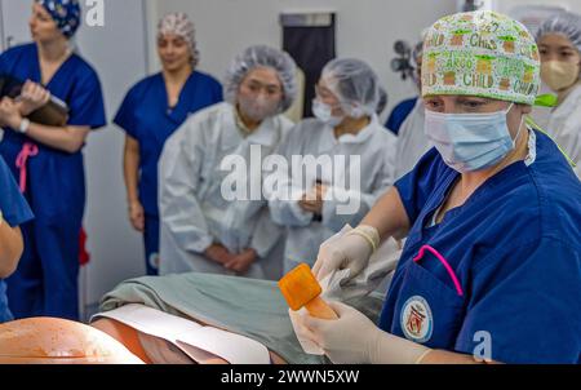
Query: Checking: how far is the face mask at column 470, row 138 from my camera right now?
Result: 2.11 m
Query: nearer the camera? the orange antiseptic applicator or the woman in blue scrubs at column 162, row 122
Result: the orange antiseptic applicator
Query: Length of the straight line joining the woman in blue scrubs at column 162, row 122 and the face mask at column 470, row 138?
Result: 2.42 m
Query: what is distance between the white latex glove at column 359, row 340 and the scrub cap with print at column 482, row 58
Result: 0.54 m
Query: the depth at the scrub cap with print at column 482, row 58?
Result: 2.05 m
